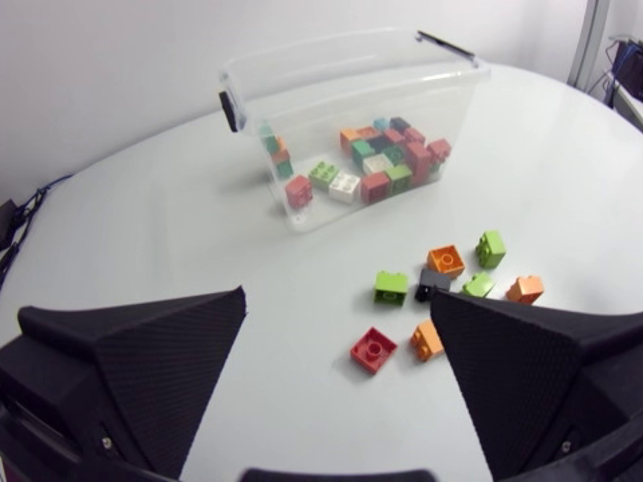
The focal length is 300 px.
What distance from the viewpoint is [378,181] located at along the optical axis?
35.6 cm

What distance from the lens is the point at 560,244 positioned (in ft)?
1.043

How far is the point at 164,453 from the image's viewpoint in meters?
0.054

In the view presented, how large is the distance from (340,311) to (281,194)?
0.134m

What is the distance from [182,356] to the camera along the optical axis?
6.6cm

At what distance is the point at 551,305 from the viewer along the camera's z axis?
0.897 feet

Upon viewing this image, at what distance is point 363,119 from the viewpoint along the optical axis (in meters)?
0.264

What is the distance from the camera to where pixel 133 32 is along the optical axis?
395 millimetres

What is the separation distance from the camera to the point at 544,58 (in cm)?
76.8

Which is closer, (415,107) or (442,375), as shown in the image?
(442,375)

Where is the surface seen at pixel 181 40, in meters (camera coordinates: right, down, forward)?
(-0.282, -0.383, 0.453)

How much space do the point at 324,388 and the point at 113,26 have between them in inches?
26.67

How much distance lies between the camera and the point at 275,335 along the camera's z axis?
29.9 cm

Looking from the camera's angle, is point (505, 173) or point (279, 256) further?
point (505, 173)

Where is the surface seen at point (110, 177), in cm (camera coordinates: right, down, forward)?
(-43.4, -12.0, 50.3)

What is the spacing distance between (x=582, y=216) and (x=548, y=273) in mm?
149

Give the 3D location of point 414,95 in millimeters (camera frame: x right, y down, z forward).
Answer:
(84, -132, 244)

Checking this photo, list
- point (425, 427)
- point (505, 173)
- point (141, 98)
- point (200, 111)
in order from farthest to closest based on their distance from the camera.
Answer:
point (200, 111) → point (141, 98) → point (505, 173) → point (425, 427)

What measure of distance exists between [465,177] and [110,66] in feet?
2.257

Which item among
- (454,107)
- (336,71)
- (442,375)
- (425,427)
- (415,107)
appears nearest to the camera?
(425,427)

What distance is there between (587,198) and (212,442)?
0.616 metres

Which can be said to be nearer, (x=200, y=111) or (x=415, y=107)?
(x=415, y=107)

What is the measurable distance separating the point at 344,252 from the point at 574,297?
0.972ft
